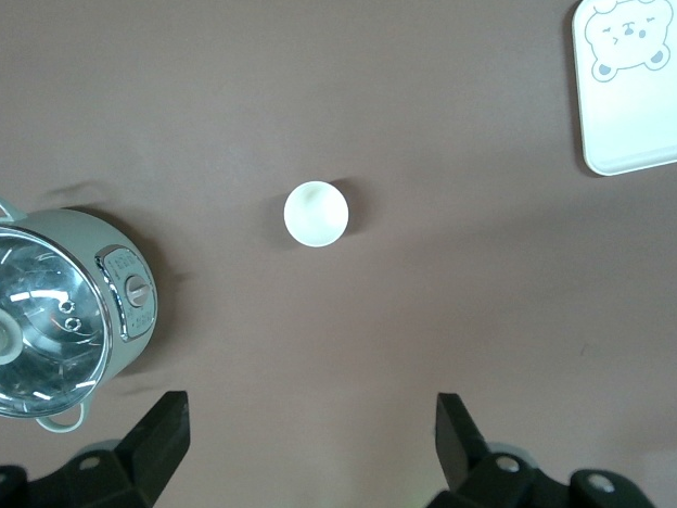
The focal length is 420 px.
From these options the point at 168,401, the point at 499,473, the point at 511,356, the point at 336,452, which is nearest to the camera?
the point at 499,473

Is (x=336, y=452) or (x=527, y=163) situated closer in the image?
(x=527, y=163)

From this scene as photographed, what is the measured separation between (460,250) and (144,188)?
44.6cm

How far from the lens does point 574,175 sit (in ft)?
1.818

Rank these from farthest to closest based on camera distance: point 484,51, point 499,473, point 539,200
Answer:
point 539,200
point 484,51
point 499,473

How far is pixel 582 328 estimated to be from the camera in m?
0.599

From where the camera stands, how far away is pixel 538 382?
62.0 cm

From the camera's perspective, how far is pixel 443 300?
23.57 inches

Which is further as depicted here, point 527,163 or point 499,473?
point 527,163

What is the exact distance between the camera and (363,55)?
53.4 cm

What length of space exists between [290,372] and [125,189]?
354 mm

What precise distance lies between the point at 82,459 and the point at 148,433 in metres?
0.018

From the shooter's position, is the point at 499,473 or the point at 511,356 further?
the point at 511,356

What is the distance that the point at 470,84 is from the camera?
53.6 centimetres

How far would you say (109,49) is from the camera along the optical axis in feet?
1.787

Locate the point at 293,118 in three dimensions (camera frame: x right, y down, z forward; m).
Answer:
(-0.059, -0.178, 0.554)

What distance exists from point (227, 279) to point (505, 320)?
0.404 meters

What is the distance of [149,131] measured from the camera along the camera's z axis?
0.565 metres

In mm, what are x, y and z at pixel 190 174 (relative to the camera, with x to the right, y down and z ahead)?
(-203, -109, 575)

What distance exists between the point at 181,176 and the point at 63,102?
0.183 m

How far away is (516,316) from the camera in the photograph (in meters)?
0.599

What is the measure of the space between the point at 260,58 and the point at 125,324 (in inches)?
14.69

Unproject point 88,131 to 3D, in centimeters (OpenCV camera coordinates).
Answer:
(-34.0, -16.6, 56.9)
